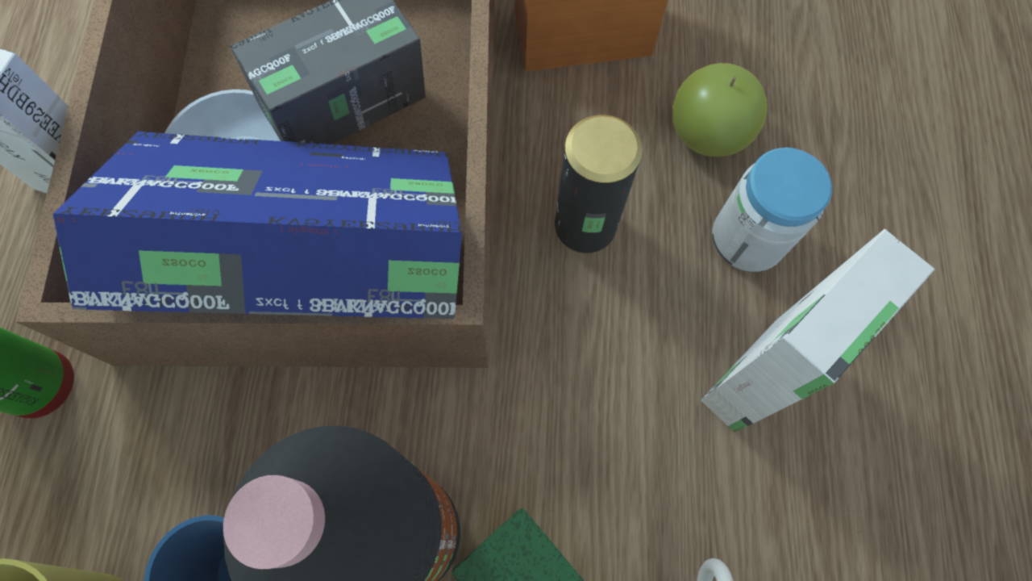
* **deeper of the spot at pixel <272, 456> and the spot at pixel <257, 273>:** spot at pixel <257, 273>
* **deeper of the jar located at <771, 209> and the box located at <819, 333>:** jar
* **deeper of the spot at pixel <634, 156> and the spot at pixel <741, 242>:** spot at pixel <741, 242>
